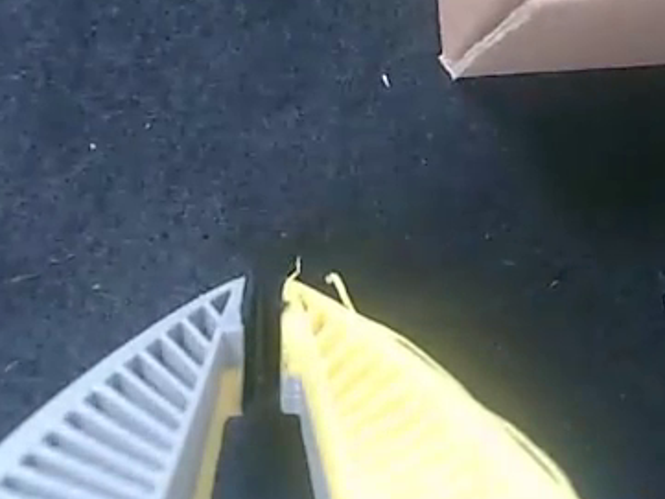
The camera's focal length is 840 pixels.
(1) How far from the camera would you say the spot at [118, 10] is?
Solution: 13.7 centimetres
(2) Estimate the distance between the camera and the spot at [45, 214].
Solution: 13.8 centimetres
(3) How far apart are the spot at [45, 214] and the spot at [146, 440] in real space, point to point?
Solution: 5.7 centimetres
(4) Which one's nearer, the spot at [146, 440] or the spot at [369, 118]?
Solution: the spot at [146, 440]
(5) Could you tell me how far apart the spot at [369, 118] and the spot at [118, 10] really are?
Solution: 4.6 centimetres
(6) Checking: how far is the spot at [380, 34] from my camera right now?
Solution: 13.9 centimetres
(7) Please report the distance between the lens and the spot at [352, 302].
Solution: 14.0 centimetres
(8) Estimate the camera's range to the spot at [255, 50].
Solution: 13.8 centimetres
